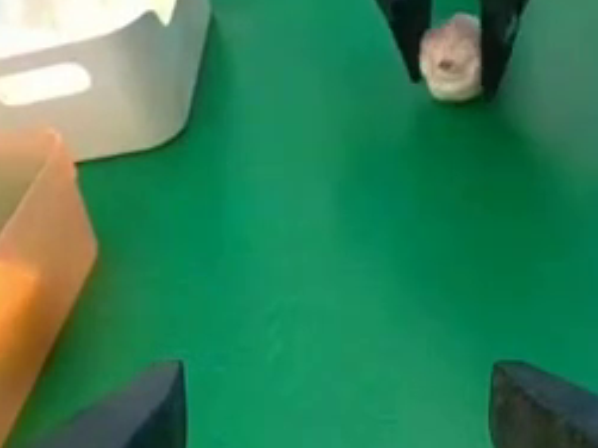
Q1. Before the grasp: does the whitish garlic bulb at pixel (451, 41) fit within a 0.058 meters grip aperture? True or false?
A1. true

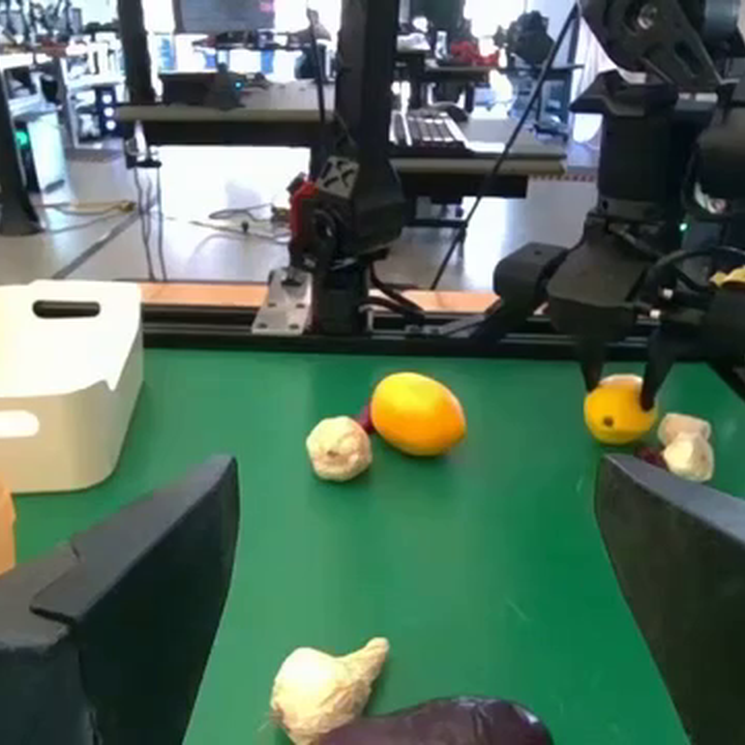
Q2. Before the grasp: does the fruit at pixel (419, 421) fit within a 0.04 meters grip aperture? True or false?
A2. false

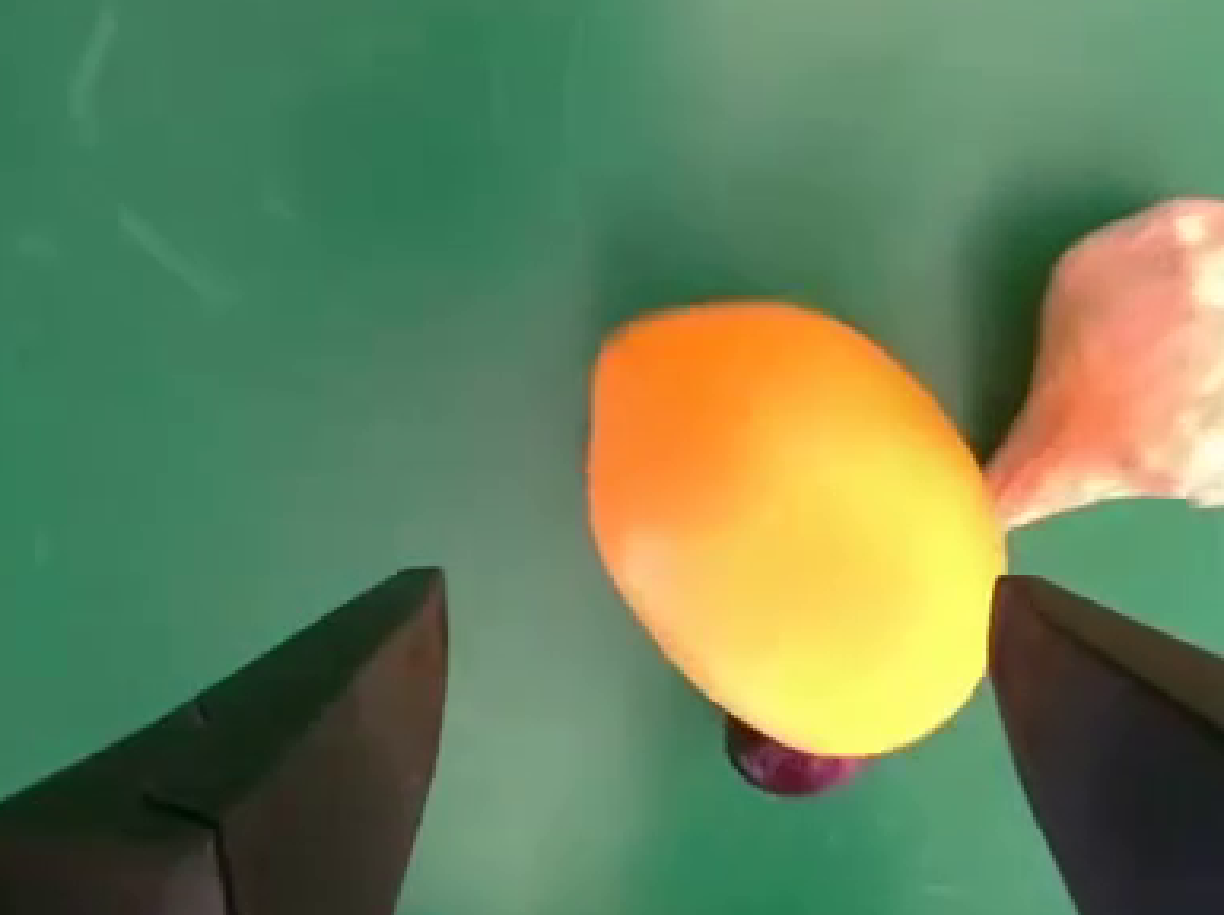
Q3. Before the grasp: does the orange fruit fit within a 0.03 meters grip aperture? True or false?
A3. false

